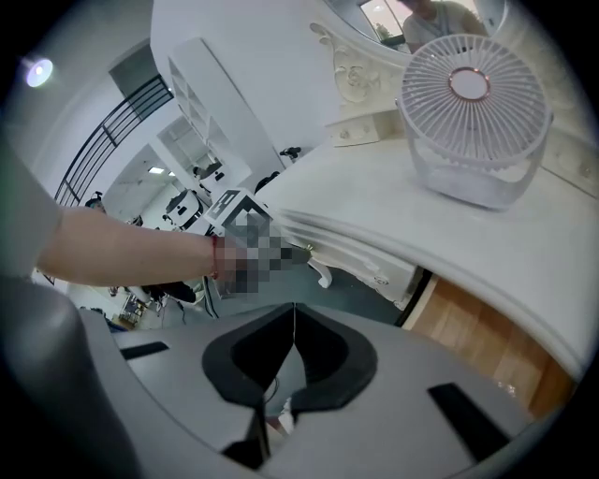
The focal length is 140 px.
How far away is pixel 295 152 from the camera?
2.298ft

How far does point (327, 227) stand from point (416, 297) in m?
0.162

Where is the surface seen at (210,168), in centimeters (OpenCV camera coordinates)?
(-142.7, -111.8, 200.4)

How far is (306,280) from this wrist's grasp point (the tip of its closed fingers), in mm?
1014

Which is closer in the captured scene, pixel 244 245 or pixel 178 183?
pixel 244 245

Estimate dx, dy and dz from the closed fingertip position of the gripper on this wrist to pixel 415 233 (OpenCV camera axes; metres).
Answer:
(0.132, -0.056, 0.016)

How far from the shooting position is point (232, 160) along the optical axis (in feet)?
4.612

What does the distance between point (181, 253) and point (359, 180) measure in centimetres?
29.7

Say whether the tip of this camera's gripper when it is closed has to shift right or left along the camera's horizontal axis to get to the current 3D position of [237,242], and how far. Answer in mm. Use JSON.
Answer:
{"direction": "left", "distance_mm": 69}

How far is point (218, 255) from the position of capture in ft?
0.564

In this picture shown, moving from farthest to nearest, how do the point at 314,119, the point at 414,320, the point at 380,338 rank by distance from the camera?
the point at 314,119 > the point at 414,320 > the point at 380,338

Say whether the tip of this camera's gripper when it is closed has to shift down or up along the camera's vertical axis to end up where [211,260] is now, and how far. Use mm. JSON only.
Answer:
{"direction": "up", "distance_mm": 21}

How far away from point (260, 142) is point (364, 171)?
94.7 cm

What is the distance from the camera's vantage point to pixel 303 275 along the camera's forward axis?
1.113m

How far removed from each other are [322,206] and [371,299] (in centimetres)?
79.7

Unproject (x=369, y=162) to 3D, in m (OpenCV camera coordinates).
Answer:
(0.154, -0.156, 0.258)

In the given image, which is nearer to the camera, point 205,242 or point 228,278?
point 205,242

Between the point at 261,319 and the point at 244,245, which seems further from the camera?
the point at 244,245

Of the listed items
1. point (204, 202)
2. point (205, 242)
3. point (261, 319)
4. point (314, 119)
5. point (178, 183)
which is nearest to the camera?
point (261, 319)

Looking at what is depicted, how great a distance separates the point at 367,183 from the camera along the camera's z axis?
0.702ft

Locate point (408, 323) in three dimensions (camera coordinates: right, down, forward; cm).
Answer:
(12.1, 9.4, 11.4)

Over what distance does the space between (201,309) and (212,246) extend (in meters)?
1.914

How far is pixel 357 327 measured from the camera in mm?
68

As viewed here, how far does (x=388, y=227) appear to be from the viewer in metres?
0.144

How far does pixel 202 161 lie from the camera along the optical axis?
3.023 metres

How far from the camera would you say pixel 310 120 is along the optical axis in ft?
1.771

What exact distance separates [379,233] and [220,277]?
0.214 metres
